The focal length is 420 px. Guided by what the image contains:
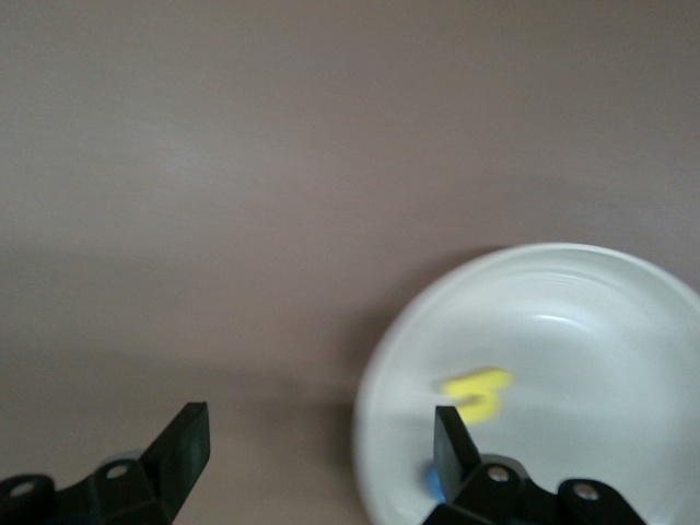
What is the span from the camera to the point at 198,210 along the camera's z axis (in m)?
0.235

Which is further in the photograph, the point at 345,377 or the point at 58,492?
the point at 345,377

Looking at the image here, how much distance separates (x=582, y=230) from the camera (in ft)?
0.764

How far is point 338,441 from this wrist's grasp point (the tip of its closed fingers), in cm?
8.6

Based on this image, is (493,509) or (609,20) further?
(609,20)

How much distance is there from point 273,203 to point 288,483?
160 mm

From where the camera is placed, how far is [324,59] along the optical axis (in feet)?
0.758

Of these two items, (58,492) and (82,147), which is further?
(82,147)

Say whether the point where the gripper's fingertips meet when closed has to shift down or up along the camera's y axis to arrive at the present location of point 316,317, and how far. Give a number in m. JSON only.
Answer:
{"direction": "up", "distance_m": 0.030}

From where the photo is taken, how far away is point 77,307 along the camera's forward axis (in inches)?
9.40

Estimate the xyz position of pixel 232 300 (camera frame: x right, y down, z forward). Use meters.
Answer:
(-0.067, 0.020, 0.237)

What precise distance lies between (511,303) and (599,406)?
77mm

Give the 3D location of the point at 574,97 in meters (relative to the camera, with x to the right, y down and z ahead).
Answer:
(0.122, -0.091, 0.230)

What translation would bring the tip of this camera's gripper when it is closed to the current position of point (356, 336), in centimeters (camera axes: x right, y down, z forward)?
(1.3, -2.0, 7.3)

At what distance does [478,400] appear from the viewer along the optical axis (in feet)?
0.757

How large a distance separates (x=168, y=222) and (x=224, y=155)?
4.9cm

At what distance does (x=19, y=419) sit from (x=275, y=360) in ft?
0.502

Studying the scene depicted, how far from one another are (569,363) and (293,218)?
0.564ft

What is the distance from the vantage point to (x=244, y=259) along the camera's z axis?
0.775 ft

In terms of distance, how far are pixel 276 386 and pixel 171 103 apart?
6.64 inches

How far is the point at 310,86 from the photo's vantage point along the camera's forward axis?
23.2 cm

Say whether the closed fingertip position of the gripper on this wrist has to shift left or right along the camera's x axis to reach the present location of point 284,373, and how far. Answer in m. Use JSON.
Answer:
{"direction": "left", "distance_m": 0.027}

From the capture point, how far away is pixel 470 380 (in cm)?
23.0

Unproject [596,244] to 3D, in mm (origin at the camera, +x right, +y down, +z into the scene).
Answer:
(136, -11, 234)

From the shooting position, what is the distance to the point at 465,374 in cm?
23.1
